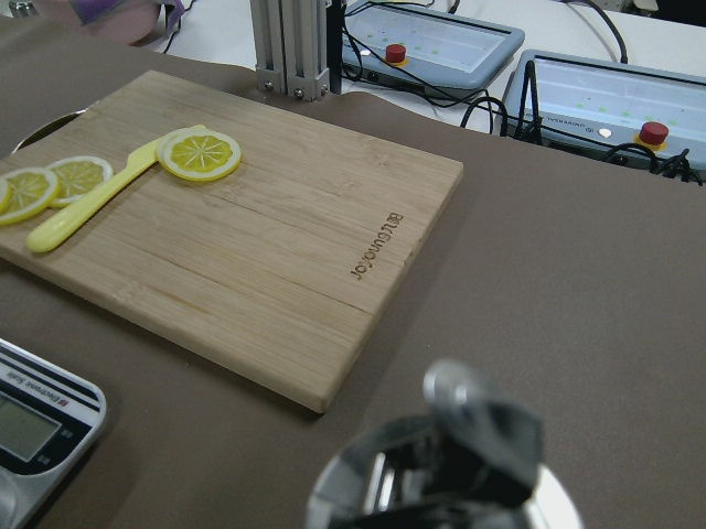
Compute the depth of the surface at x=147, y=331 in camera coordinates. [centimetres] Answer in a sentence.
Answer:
It's roughly 31.0 centimeters from the lens.
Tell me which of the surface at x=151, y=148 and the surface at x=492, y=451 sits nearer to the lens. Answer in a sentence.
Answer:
The surface at x=492, y=451 is closer to the camera.
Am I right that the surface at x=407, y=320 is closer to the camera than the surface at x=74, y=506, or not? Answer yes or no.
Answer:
no
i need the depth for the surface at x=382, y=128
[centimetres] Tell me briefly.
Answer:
Around 45.9 centimeters.
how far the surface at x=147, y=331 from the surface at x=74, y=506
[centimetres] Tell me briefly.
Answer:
roughly 10.2 centimeters
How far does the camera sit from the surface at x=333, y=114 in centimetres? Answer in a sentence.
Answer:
I'd say 47.2 centimeters.
